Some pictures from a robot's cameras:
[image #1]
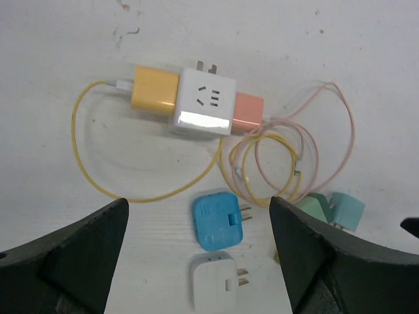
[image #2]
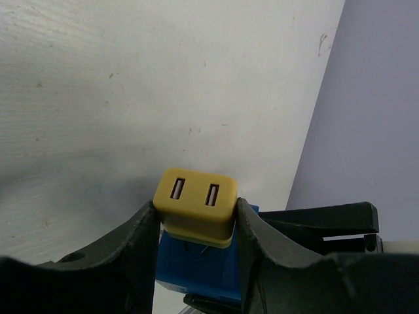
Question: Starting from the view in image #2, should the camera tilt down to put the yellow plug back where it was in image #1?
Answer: yes

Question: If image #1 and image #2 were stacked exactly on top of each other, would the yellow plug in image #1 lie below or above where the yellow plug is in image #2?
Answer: above

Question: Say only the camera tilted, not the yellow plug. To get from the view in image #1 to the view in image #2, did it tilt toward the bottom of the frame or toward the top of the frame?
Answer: toward the top of the frame

